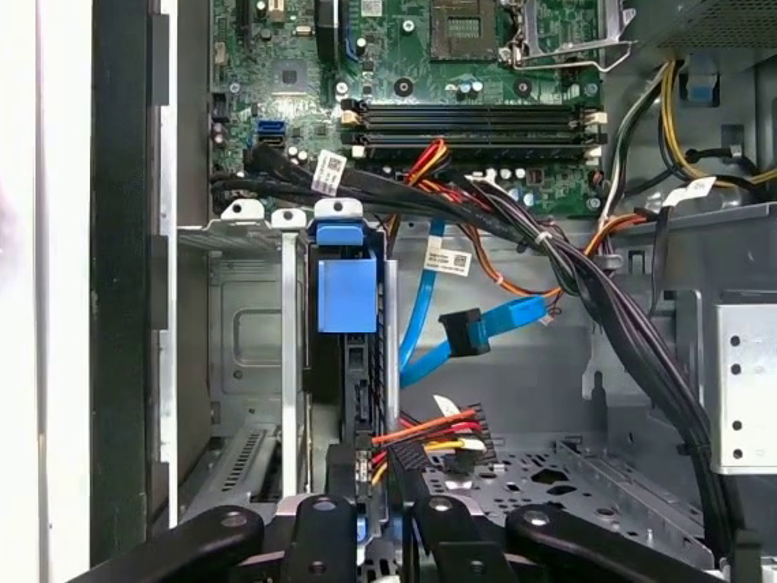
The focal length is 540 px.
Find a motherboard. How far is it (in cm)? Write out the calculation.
Location: (363, 41)
Endpoints: (213, 72), (600, 72)
Apparent size = 600 - 213 = 387 px
Physical size ≈ 24.2 cm
Depth = focal length · physical size / apparent size = 540 · 24.2 / 387 = 33.8 cm
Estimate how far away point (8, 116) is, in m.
0.354
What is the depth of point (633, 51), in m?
0.318
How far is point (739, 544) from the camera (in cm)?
20.4
